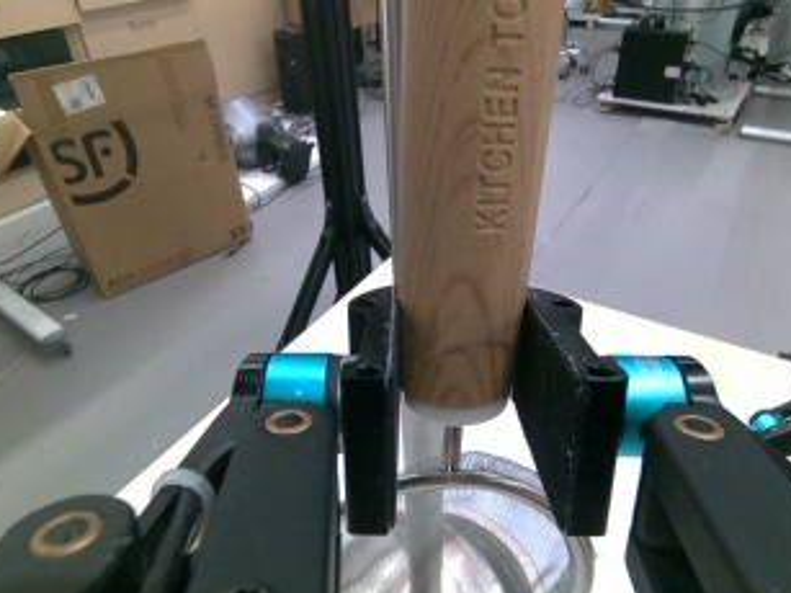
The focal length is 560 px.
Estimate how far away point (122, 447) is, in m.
1.270
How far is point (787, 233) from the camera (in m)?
2.020
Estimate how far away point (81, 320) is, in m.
1.652
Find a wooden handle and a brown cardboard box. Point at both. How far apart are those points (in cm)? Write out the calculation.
Wooden handle: at (477, 47), depth ≈ 7.8 cm
Brown cardboard box: at (117, 117), depth ≈ 152.2 cm
Offset in the image plane ≈ 93.7 cm
Depth offset = 152.2 − 7.8 = 144.4 cm
Total distance = √(offset in the image plane² + depth offset²) = √(93.7² + 144.4²) = 172.1 cm
